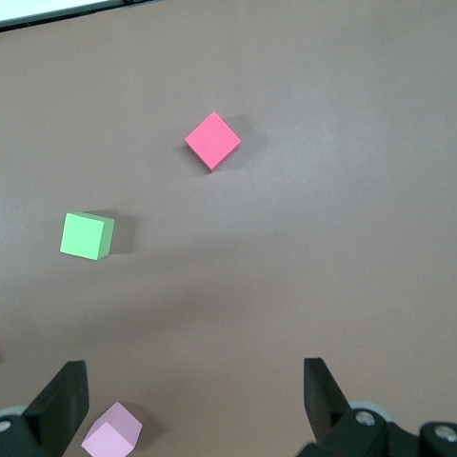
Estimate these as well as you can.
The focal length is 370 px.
If the image is read out row by row starting from the top, is the pink block at x=213, y=140 reached after the green block at x=89, y=232? Return JSON.
Answer:
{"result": "no"}
If the arm must approach the pink block at x=213, y=140 from the side without crossing over the purple block at x=111, y=437 in the image, should it come from the left or right? Return JSON.
Answer:
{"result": "right"}
Tearing strips off a print of this image starting at its bottom, which of the pink block at x=213, y=140 or the purple block at x=111, y=437 is torn away first? Return JSON.
Answer:
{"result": "the purple block"}
Were the purple block at x=111, y=437 swapped with the pink block at x=213, y=140, would the purple block at x=111, y=437 move toward the left side of the frame? Return JSON.
Answer:
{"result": "no"}
